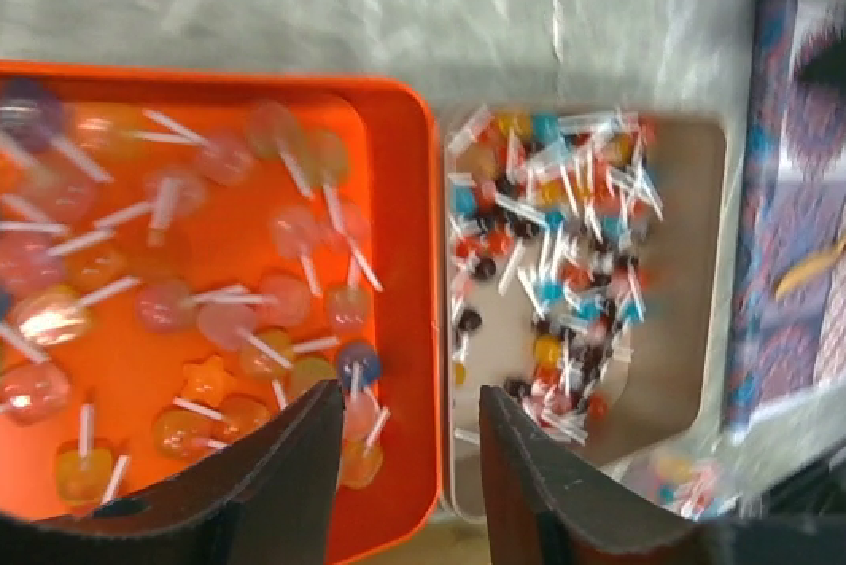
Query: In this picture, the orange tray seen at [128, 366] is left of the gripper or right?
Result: Left.
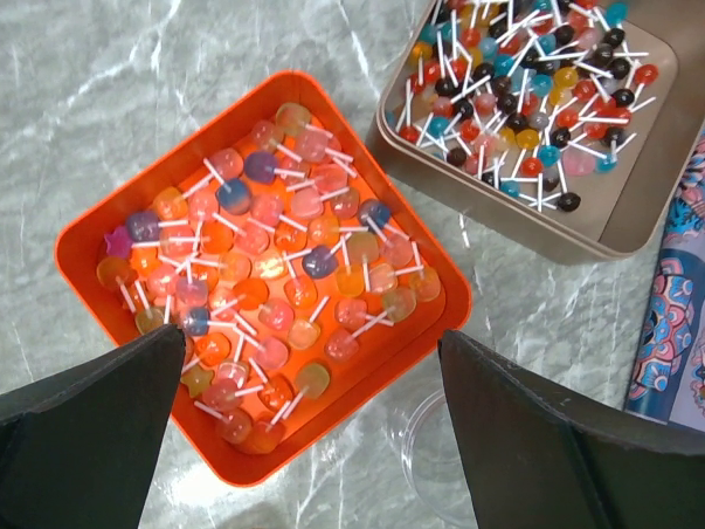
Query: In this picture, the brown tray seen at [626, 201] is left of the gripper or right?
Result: Right.
